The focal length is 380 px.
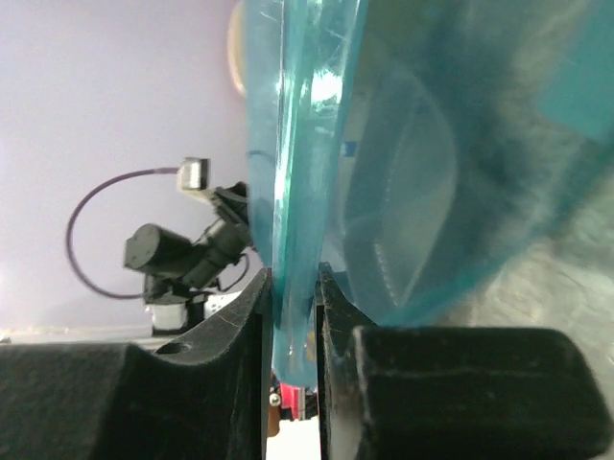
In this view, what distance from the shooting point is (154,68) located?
804 mm

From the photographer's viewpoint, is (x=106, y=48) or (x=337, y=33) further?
(x=106, y=48)

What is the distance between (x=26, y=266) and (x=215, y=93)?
1.942 ft

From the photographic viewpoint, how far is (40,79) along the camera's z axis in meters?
0.763

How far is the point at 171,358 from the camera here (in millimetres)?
32

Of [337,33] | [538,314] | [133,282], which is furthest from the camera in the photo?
[133,282]

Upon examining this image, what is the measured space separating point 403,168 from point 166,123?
650 millimetres

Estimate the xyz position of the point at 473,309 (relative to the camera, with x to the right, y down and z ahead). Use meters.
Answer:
(0.159, 0.082, 0.374)

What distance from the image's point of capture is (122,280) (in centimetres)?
91.1

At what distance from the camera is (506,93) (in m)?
0.302

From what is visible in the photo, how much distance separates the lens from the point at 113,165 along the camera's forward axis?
2.757 ft

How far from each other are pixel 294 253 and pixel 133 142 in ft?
2.758

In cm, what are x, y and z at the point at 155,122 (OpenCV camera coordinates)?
(-35.2, -23.4, 83.5)

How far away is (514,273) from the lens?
324mm

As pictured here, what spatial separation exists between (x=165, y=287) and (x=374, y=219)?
31.1 cm

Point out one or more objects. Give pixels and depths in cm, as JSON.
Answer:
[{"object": "blue wall", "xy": [403, 144], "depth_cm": 37.0}]

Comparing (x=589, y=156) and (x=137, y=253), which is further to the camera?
(x=137, y=253)

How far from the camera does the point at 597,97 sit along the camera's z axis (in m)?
0.242
